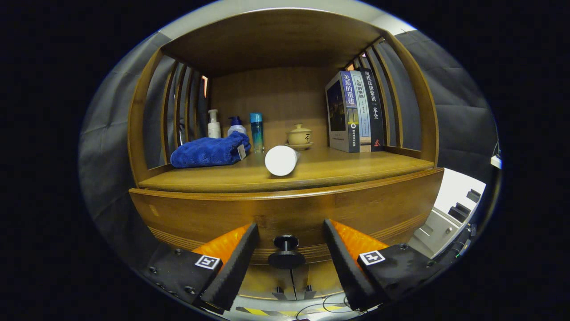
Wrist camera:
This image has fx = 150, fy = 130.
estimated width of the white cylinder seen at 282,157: 0.038 meters
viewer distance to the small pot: 0.422 meters
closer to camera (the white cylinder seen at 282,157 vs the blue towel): the white cylinder
